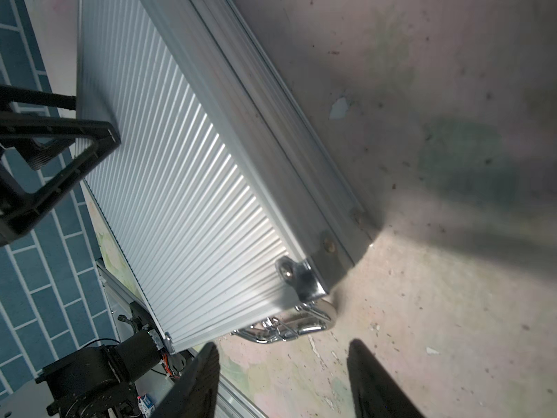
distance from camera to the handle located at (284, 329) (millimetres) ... 197
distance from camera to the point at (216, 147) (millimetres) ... 105
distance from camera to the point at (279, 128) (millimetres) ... 115
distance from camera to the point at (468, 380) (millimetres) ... 126
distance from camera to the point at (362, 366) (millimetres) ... 71
